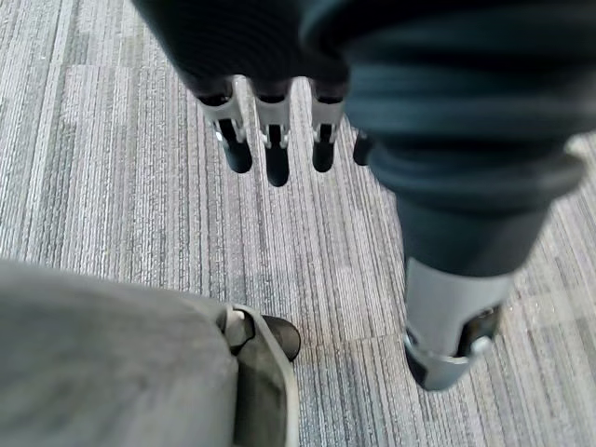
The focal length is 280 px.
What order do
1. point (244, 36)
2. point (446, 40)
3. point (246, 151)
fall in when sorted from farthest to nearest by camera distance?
1. point (246, 151)
2. point (244, 36)
3. point (446, 40)

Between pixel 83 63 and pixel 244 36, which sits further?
pixel 83 63

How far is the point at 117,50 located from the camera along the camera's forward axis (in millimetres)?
454

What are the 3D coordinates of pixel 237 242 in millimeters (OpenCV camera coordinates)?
(-100, 16, 405)

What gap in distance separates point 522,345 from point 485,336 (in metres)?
0.522

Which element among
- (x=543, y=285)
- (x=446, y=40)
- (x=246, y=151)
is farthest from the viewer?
(x=543, y=285)

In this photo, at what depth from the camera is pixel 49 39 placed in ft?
1.425

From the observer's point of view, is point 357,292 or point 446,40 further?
point 357,292

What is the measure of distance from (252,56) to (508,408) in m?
0.566

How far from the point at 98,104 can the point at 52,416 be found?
19.42 inches

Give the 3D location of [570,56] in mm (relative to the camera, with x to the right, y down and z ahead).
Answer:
(37, -25, 39)

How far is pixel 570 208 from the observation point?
58.3cm

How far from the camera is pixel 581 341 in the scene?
48.8cm

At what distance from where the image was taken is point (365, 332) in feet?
1.331

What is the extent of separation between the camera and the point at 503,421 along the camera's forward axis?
0.413 m

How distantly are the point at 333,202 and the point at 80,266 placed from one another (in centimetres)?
36.1

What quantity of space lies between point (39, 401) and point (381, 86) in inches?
4.04

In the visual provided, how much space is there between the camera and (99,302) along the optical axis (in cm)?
6.5

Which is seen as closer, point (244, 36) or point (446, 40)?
point (446, 40)

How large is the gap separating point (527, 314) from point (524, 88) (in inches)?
22.75

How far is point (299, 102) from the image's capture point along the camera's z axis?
512mm

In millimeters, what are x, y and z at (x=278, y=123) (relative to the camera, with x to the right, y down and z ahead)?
(-13, -54, 139)

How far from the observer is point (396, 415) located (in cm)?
38.3
